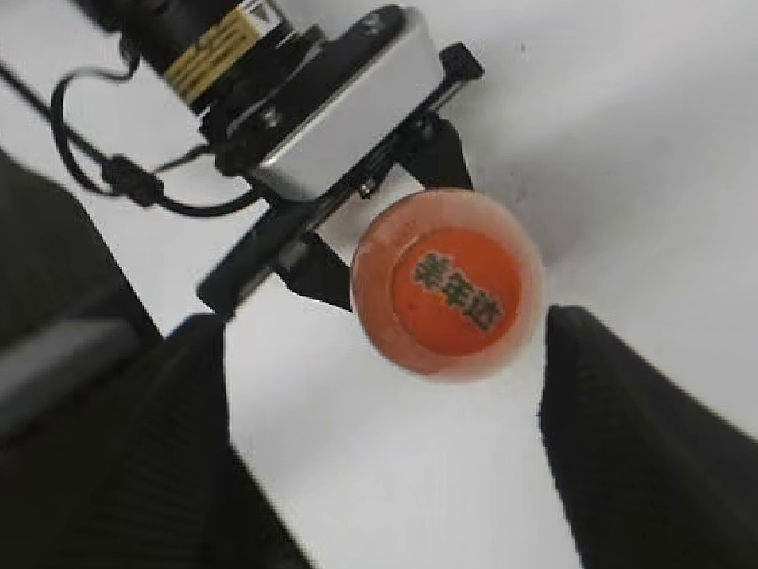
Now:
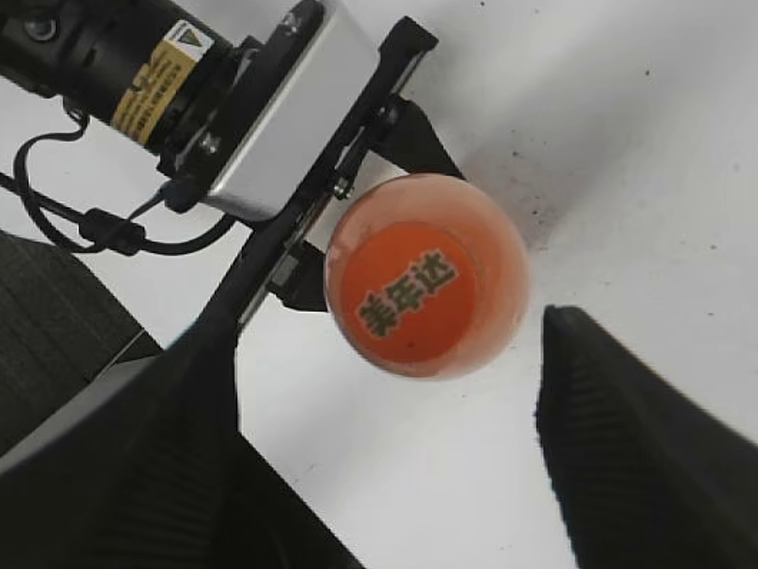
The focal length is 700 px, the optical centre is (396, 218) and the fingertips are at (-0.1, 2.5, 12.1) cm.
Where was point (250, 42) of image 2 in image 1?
[316, 30]
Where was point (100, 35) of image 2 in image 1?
out of view
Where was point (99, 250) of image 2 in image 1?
[114, 196]
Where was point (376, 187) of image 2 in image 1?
[413, 194]
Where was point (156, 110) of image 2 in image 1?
[212, 73]
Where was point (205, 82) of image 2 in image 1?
[265, 58]
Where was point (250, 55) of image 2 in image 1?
[322, 43]
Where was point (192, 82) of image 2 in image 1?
[252, 55]
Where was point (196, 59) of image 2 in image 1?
[261, 34]
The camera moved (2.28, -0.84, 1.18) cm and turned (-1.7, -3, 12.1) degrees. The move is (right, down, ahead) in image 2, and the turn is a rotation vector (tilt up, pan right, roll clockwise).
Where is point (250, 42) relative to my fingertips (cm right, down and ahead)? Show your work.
In image 1: (316, 30)
Lens distortion: small
Corrected for the turn = (316, 30) rotated by (1.7, 3, -12.1) degrees = (312, 26)
Disparity in x = 312 - 250 = 62 px
Pixels from centre = 312 - 396 = -84 px
Depth = (focal length × move right - pixels from centre × move ahead) / disparity = (700 × 2.28 - (-84) × 1.18) / 62 = (1596 - (-99.12)) / 62 = 1695.12 / 62 = 27.3 cm
Right of the camera = (x - centre x) × depth / focal length = (250 - 396) × 27.3 / 700 = -5.7 cm
Down from the camera = (y - centre y) × depth / focal length = (42 - 218) × 27.3 / 700 = -6.9 cm
From the fingertips = (right, down, depth) - fingertips = (-5.7, -6.9, 27.3) - (-0.1, 2.5, 12.1) = (-5.6, -9.4, 15.2) cm
Between the fingers? no
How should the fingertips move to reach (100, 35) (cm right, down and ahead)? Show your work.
In image 1: out of view, so can't triangulate
Estimated depth ≈ 26.5 cm
Right of the camera = (x - centre x) × depth / focal length = (100 - 396) × 26.5 / 700 = -11.2 cm
Down from the camera = (y - centre y) × depth / focal length = (35 - 218) × 26.5 / 700 = -6.9 cm
From the fingertips = (right, down, depth) - fingertips = (-11.2, -6.9, 26.5) - (-0.1, 2.5, 12.1) = (-11.1, -9.4, 14.4) cm
Between the fingers? no
